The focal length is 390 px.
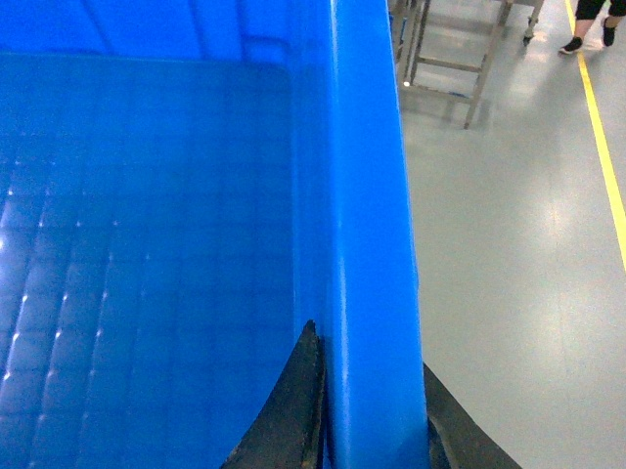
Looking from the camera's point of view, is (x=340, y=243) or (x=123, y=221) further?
(x=123, y=221)

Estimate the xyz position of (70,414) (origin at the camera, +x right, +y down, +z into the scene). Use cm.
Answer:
(-12.8, 8.8, 19.9)

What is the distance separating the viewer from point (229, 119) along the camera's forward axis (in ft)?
0.82

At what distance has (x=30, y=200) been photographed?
23.3 cm

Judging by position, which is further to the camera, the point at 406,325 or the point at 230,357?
the point at 230,357

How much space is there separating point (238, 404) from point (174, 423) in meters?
0.03

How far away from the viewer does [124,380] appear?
0.682 feet

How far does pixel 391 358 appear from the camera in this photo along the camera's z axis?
69 millimetres

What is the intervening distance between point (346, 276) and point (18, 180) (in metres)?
0.25

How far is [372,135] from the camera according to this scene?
0.08 meters

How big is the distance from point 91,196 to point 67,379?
104mm

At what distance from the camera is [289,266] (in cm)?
23.8

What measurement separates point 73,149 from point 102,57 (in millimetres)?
76

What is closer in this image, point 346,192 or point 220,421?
point 346,192

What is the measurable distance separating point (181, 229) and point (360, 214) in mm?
175

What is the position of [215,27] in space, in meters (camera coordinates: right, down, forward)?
(-0.070, -0.143, 0.260)

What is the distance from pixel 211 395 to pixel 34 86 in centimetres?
23.3

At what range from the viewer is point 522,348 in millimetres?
1243

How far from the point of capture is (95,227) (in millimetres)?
230

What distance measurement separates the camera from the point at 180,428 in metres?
0.20

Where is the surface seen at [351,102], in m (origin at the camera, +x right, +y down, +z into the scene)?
(0.007, -0.030, 0.083)
